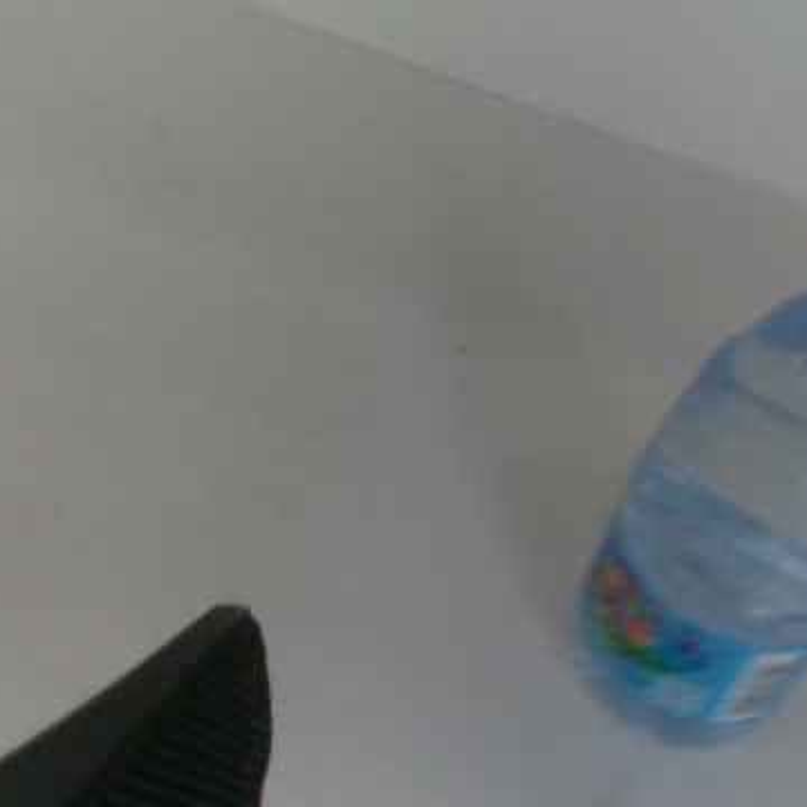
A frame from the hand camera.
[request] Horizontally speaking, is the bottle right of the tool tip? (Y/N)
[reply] Y
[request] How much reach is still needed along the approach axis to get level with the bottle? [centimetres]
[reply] 9.8
